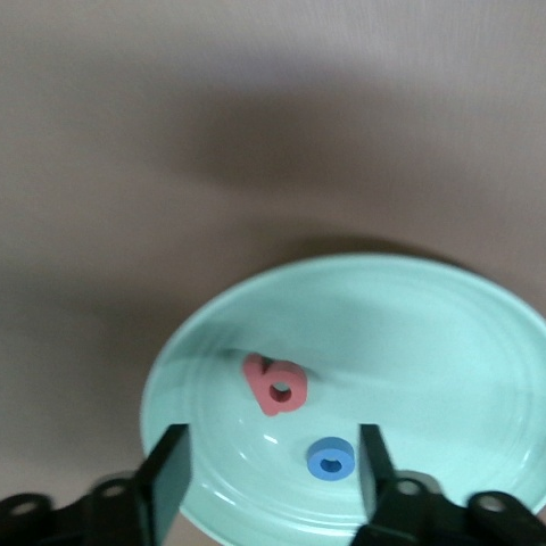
How far apart sideways are the gripper tips and the green plate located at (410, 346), and in what direction, in m? right by 0.059 meters
Gripper-frame vertical error to the green plate, in m? up by 0.029 meters
